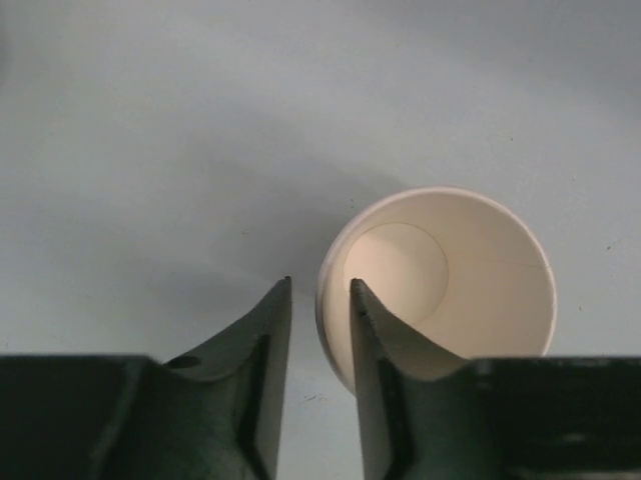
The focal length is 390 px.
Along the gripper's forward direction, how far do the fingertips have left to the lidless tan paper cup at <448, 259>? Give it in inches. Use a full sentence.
The fingertips would draw even with the lidless tan paper cup at <448, 259> after a forward move of 2.1in.
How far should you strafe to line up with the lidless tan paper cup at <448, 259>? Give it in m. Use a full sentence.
With respect to the gripper tips, the lateral displacement of the lidless tan paper cup at <448, 259> is 0.073m right.
